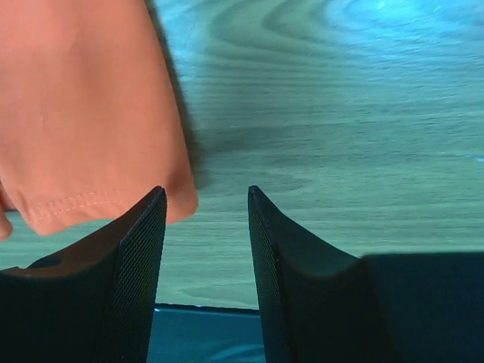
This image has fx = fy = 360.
Is the cloth at column 55, row 125 positioned less than 20 centimetres from the arm's fingertips? Return a boolean.
true
